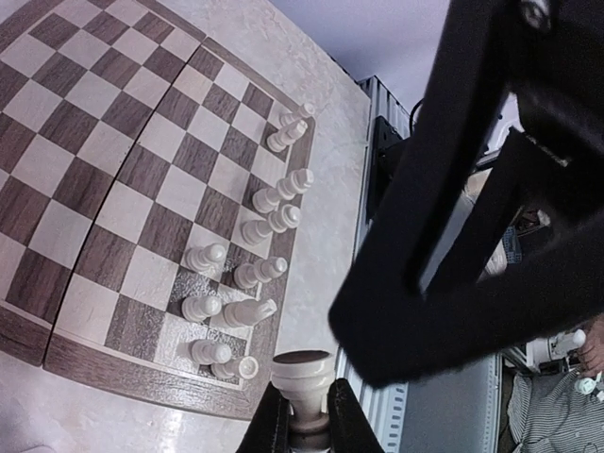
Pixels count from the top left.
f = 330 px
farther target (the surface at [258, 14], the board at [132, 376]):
The surface at [258, 14].
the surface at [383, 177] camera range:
0.435 m.
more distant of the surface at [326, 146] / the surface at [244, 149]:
The surface at [326, 146].
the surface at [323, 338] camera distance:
0.293 m.
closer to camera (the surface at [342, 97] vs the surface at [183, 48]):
The surface at [183, 48].
